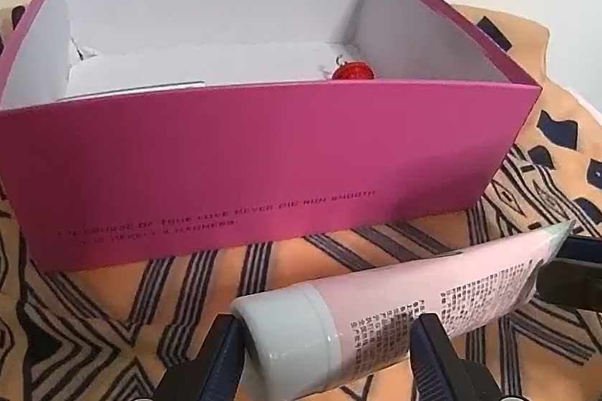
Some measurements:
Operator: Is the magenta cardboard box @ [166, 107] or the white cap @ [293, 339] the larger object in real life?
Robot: the magenta cardboard box
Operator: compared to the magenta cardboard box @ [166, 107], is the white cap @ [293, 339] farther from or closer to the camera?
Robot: closer
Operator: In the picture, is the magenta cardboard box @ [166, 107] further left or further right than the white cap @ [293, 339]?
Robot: left
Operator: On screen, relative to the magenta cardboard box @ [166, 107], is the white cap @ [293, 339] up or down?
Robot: down
